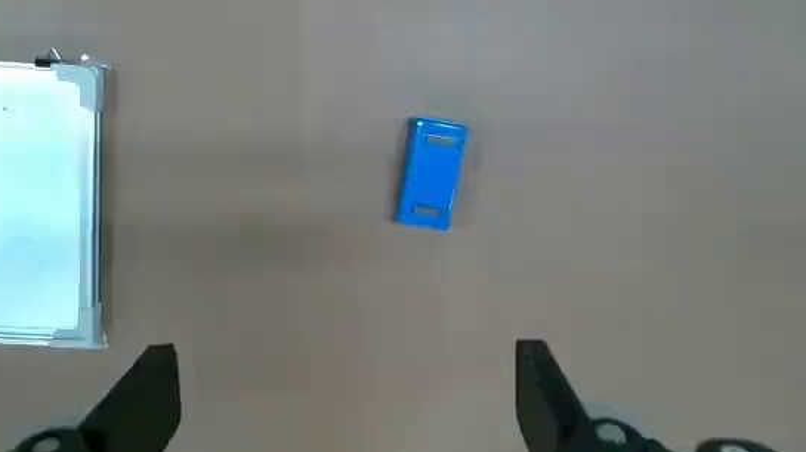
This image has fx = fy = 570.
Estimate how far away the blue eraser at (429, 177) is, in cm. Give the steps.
True span ≈ 10.7 cm
Edge pixels: (422, 225), (439, 120)
Span in the image = √((439 - 422)² + (225 - 120)²) = 106 px
Depth = focal length × true span / span in the image = 570 × 10.7 / 106 = 57.5 cm
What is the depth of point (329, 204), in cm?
60.5
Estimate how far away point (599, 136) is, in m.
0.606
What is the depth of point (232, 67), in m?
0.587
